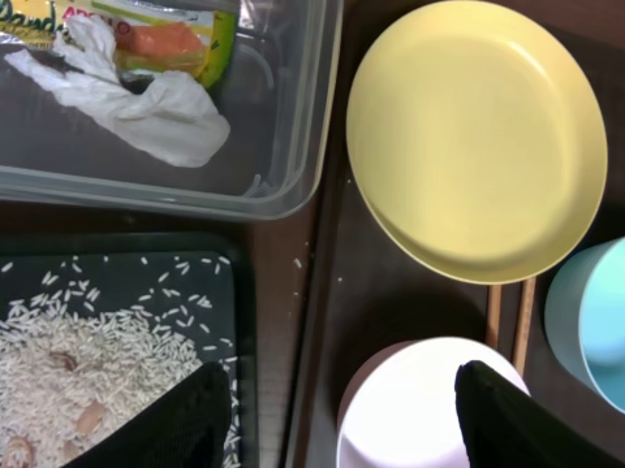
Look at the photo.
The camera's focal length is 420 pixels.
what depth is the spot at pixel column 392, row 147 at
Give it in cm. 27 centimeters
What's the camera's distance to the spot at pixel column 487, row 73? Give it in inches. 11 inches
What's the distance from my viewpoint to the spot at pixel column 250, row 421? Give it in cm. 25 centimeters
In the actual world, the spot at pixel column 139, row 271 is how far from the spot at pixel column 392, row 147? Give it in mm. 169 millimeters
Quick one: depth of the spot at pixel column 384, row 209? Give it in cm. 27 centimeters
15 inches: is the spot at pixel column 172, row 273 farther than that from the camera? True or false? False
